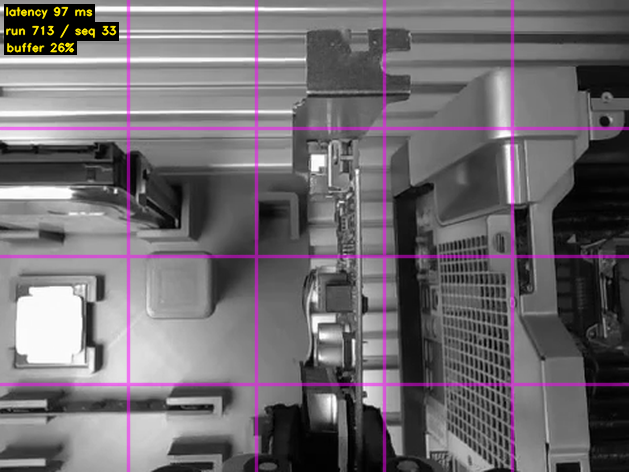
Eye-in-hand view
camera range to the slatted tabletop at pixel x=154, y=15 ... 37.5 cm
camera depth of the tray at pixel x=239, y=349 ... 35.4 cm
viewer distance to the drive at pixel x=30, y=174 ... 20.5 cm
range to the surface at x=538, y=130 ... 21.2 cm
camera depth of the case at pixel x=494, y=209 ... 23.3 cm
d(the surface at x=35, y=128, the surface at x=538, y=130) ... 33.0 cm
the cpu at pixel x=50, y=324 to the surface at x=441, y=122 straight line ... 27.1 cm
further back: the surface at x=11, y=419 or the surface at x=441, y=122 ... the surface at x=11, y=419
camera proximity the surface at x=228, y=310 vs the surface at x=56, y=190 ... the surface at x=56, y=190
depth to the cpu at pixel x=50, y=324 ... 32.6 cm
